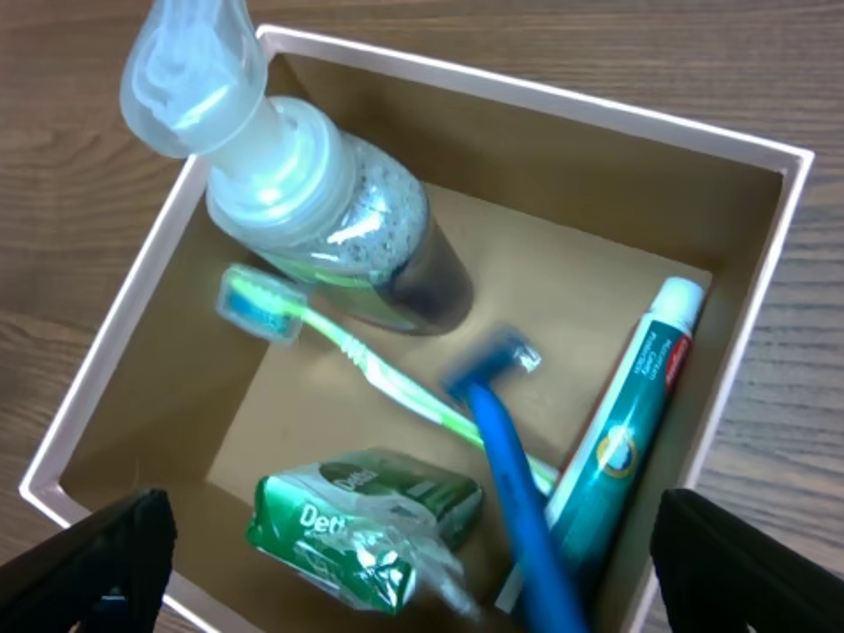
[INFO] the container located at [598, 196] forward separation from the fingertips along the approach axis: 0.153 metres
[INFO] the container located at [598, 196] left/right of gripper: Right
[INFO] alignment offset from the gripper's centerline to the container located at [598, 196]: Right: 0.076 metres, up: 0.020 metres
